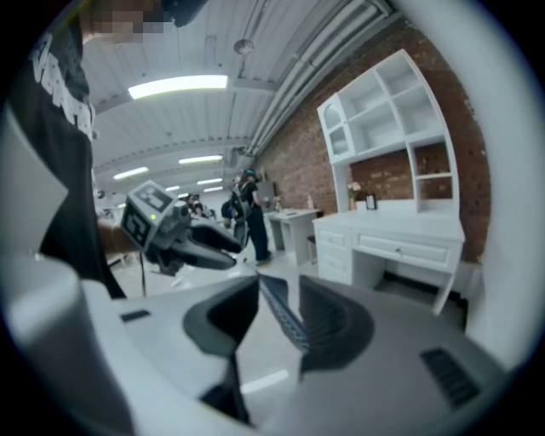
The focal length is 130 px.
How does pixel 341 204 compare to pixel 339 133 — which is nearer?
pixel 339 133

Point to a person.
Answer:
(252, 215)

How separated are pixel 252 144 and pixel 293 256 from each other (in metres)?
2.833

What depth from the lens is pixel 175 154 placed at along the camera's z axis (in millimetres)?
2847

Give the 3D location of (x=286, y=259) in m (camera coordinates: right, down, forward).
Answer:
(0.143, 0.740, 2.039)

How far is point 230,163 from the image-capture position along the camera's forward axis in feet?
14.523

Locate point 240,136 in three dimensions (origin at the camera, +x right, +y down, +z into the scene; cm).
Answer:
(-103.0, -215.6, 310.4)

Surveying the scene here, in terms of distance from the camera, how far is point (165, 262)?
14.7 cm

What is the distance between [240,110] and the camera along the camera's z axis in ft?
6.824

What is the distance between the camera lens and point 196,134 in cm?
244.8

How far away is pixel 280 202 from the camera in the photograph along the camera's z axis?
318.5 cm

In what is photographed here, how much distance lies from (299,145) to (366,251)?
1992mm

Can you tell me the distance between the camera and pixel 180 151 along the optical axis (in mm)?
2586

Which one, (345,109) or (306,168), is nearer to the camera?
(345,109)

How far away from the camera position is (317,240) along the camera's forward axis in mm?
1112

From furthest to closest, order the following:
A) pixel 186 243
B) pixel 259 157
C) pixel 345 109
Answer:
1. pixel 259 157
2. pixel 345 109
3. pixel 186 243

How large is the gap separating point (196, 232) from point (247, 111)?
2.953 meters

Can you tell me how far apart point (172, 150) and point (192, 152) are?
64.7 centimetres
